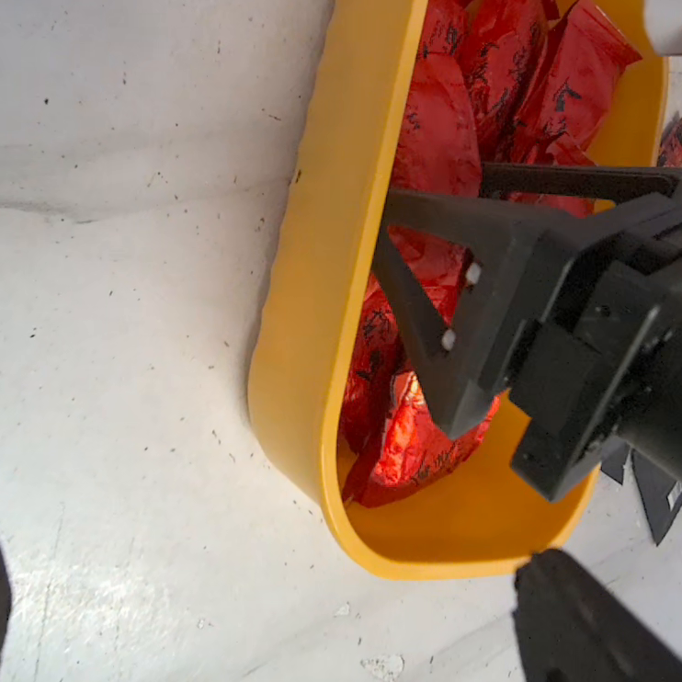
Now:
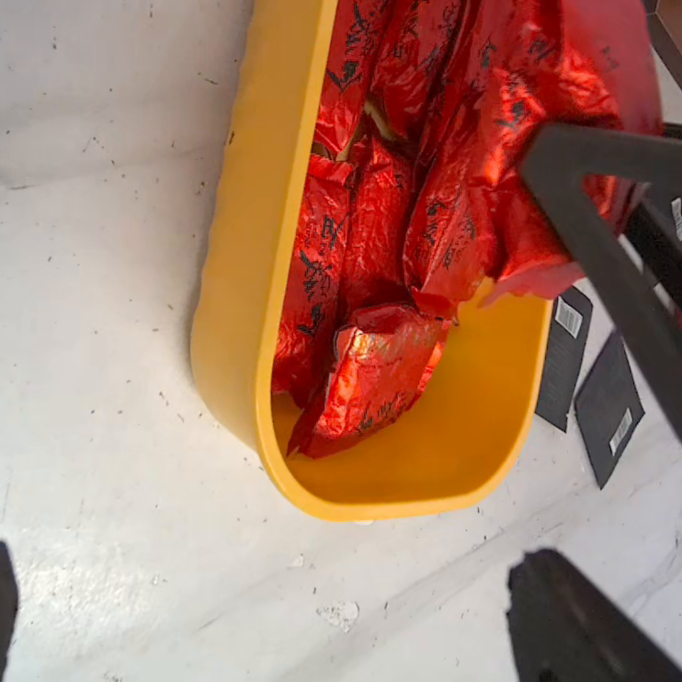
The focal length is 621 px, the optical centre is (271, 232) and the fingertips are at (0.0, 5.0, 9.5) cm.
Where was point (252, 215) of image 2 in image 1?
[326, 244]
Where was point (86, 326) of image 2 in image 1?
[144, 362]
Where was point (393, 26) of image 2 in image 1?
[463, 69]
